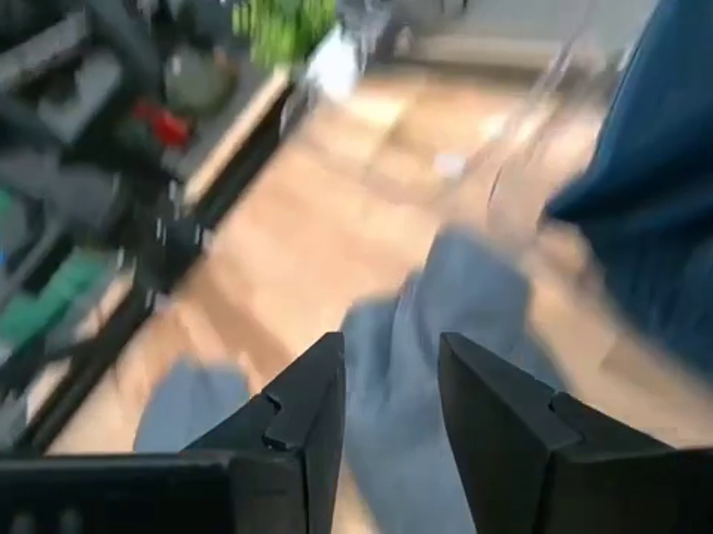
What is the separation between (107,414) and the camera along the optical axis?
0.609 m

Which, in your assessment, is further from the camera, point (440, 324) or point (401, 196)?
point (401, 196)

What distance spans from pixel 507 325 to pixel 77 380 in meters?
0.618

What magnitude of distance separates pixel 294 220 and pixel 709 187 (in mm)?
411

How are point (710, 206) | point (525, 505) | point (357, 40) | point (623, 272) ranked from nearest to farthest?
1. point (525, 505)
2. point (710, 206)
3. point (623, 272)
4. point (357, 40)

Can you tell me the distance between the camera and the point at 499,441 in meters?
0.073

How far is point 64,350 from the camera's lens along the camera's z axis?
63.0 cm

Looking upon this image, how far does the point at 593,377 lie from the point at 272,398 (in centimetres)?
26.4

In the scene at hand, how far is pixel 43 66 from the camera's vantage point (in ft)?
0.950

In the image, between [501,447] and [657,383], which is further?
[657,383]

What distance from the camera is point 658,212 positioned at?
238 millimetres

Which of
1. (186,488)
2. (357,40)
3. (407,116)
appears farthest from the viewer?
(357,40)

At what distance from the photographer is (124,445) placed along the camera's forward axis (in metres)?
0.554

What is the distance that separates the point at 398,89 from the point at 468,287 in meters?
0.337

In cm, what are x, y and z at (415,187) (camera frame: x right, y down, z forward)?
(5.6, -7.6, 46.0)

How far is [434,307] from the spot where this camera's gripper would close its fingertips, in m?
0.198

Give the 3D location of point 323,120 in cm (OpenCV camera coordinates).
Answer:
(-4.4, -19.2, 63.4)

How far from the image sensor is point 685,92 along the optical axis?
210 mm

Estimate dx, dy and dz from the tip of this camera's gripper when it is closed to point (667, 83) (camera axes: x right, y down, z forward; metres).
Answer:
(0.127, -0.100, 0.102)

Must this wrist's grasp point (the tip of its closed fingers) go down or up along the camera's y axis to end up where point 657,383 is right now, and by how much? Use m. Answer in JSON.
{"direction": "down", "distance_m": 0.045}

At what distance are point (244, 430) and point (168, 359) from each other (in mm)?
572

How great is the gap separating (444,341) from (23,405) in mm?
867

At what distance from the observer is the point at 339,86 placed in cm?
62.0

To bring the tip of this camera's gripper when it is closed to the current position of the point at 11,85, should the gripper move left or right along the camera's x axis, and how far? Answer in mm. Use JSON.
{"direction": "left", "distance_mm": 216}

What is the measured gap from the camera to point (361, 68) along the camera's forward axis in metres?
0.622

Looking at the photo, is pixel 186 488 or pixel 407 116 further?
pixel 407 116

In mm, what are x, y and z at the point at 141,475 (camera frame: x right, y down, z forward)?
(-15, 15, 34)
